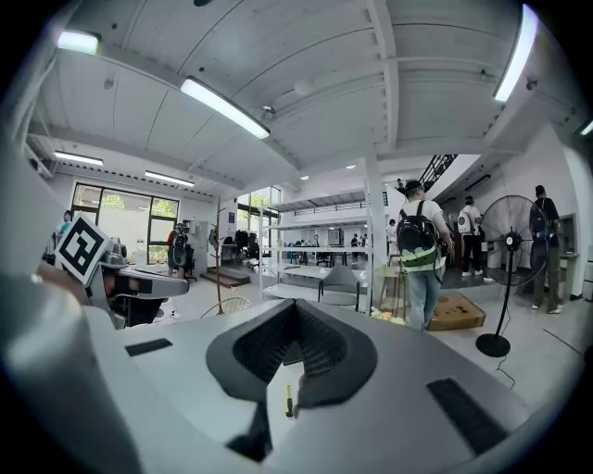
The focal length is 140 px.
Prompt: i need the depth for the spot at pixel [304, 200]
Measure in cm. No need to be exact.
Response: 236 centimetres

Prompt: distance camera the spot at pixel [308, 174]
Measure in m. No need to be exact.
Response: 2.99 metres

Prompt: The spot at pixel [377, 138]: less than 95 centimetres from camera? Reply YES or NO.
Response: NO

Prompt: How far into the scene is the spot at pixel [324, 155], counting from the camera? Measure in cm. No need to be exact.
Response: 267 centimetres

